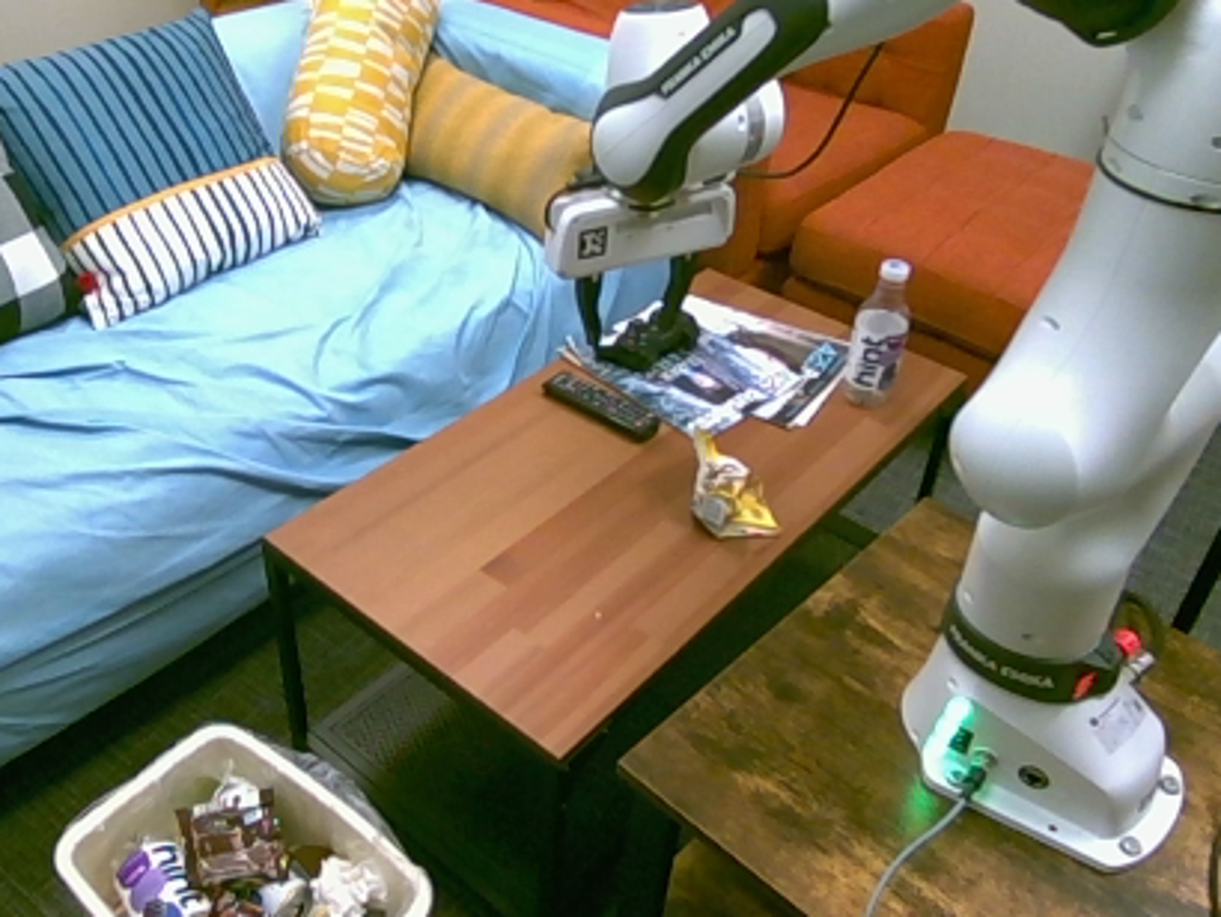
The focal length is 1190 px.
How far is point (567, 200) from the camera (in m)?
1.115
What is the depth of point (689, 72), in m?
0.891
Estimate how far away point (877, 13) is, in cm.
81.1
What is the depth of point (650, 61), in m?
1.031
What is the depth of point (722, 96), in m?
0.879
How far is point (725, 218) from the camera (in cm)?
118.6
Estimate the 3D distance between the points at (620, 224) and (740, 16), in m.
0.318
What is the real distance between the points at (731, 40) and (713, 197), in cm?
31.8
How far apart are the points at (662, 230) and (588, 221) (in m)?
0.088
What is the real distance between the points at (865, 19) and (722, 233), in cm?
39.2
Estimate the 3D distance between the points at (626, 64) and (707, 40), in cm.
17.7
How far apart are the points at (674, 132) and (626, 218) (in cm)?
22.4
